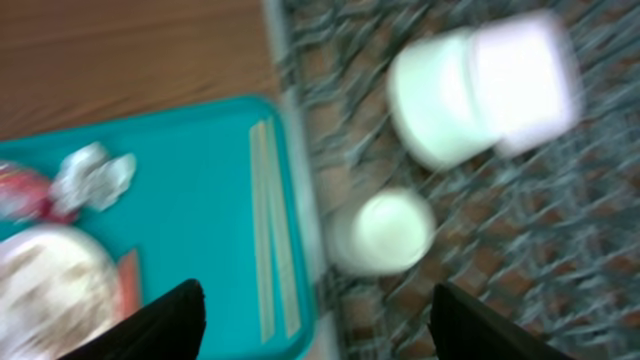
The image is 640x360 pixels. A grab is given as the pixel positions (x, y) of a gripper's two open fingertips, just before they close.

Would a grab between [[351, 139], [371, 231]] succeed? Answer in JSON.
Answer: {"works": false, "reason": "finger_hits_object"}

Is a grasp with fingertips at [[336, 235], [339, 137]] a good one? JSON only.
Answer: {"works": false, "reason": "slips"}

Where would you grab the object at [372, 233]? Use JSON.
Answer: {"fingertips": [[367, 183], [385, 278]]}

